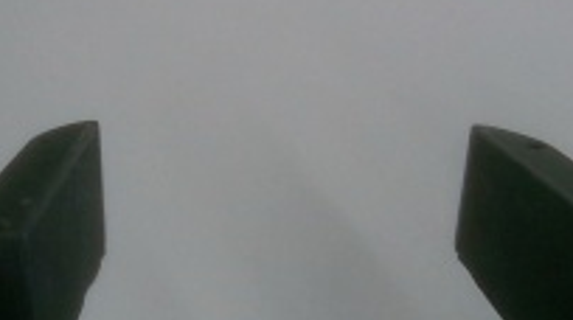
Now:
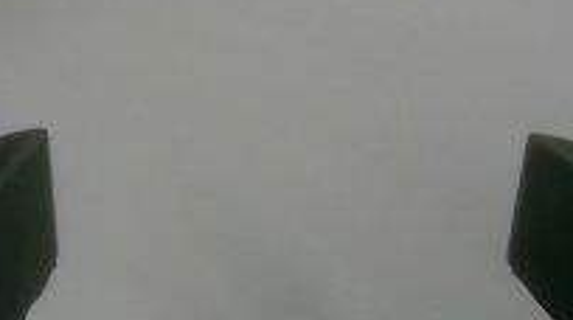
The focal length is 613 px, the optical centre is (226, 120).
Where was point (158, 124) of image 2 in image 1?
[205, 110]
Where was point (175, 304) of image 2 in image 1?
[208, 285]
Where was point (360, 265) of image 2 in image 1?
[378, 269]
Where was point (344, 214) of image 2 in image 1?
[368, 219]
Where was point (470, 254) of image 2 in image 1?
hidden
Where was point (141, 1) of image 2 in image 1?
out of view
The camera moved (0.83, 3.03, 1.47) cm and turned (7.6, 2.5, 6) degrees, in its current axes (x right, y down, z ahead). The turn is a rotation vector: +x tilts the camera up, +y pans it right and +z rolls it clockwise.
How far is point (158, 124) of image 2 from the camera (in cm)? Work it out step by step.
In image 1: (205, 110)
Lens distortion: small
Without the rotation = (205, 110) rotated by (-7.6, -2.5, -6) degrees = (181, 195)
Shift in y = 195 - 124 = 71 px
Pixels from centre = 195 - 120 = 75 px
Depth = (focal length * move down - pixels from centre * move ahead) / shift = (613 * 3.03 - 75 * 1.47) / 71 = (1857.39 - 110.25) / 71 = 1747.14 / 71 = 24.6 cm
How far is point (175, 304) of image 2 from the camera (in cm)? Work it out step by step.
In image 1: (208, 285)
Lens distortion: small
Without the rotation = (208, 285) rotated by (-7.6, -2.5, -6) degrees = (202, 379)
Shift in y = 379 - 304 = 75 px
Pixels from centre = 379 - 120 = 259 px
Depth = (focal length * move down - pixels from centre * move ahead) / shift = (613 * 3.03 - 259 * 1.47) / 75 = (1857.39 - 380.73) / 75 = 1476.66 / 75 = 19.7 cm
